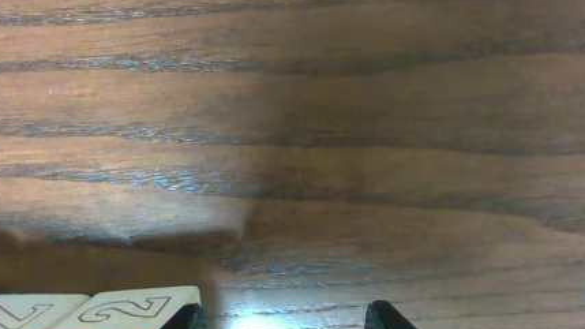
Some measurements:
[request] In this picture, how far from the camera is the surface at 77,108? A rough figure will do. Tell me briefly.
[reply] About 117 millimeters from the camera.
[request] camera to the surface at 134,120 distance pls
A rough figure will do. Tell me briefly.
[reply] About 116 millimeters.
[request] Work out how far the surface at 77,108 is from the surface at 506,253. A rough figure will do. Tell me briefly.
[reply] Around 119 millimeters.
[request] What's the depth to the surface at 265,115? A rough figure will do. Tell me briefly.
[reply] I'd estimate 115 millimeters.
[request] Find the distance between the surface at 344,85 and the camera. A rough figure will do. Tell me briefly.
[reply] 114 millimeters, roughly.
